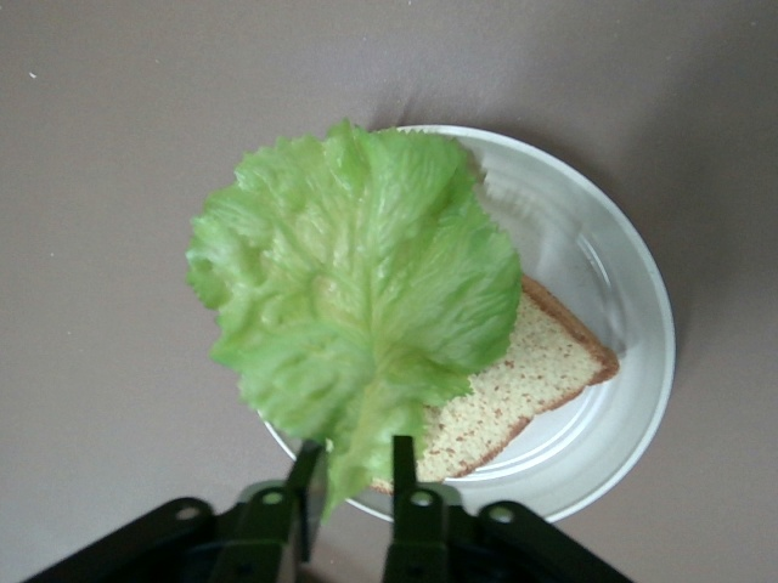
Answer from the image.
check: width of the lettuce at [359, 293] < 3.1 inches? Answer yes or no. No.
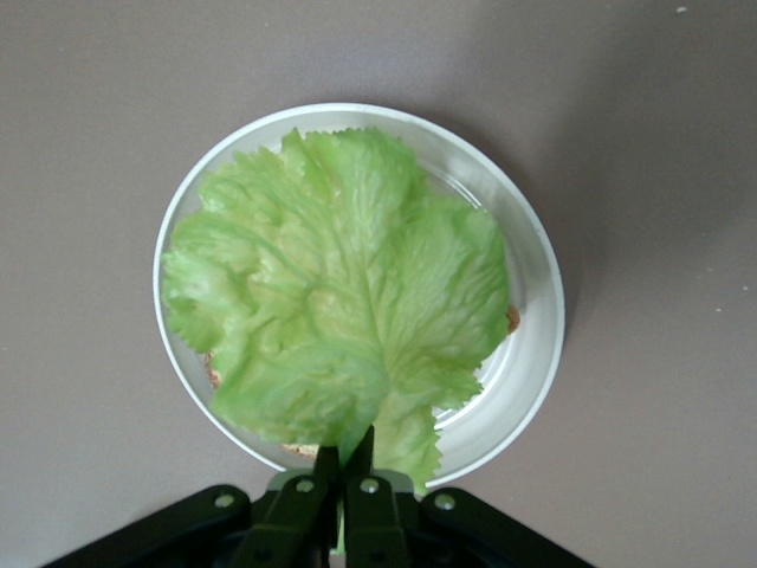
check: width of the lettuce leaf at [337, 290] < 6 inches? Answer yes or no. Yes.
